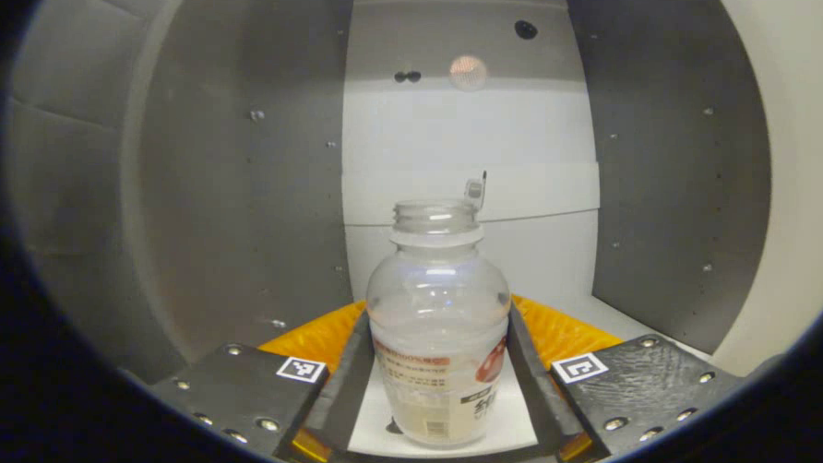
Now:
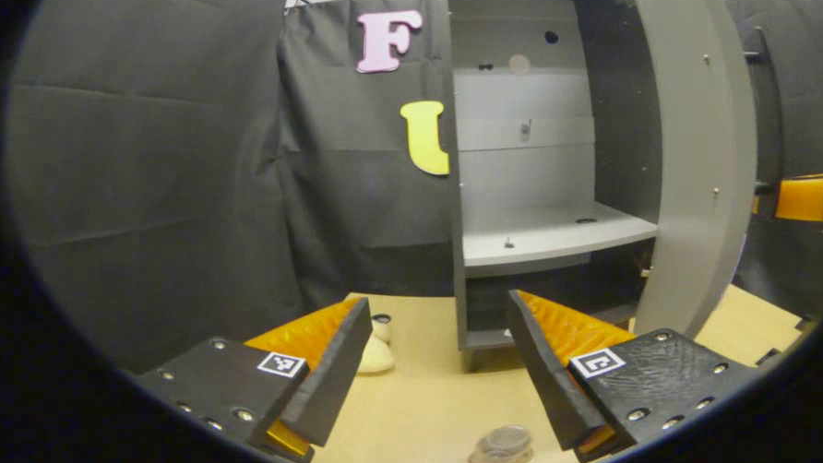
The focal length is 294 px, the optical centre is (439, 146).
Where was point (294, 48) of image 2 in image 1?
hidden
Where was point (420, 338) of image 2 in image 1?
hidden
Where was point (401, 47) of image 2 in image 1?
hidden
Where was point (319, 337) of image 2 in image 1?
on the gripper
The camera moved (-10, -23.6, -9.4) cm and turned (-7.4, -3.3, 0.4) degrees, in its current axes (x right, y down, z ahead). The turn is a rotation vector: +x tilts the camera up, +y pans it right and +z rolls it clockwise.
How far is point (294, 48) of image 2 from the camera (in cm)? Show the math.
Same point in image 1: hidden, so can't triangulate
Depth ≈ 111.7 cm
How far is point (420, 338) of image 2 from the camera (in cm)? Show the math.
Same point in image 1: hidden, so can't triangulate
Depth ≈ 62.0 cm
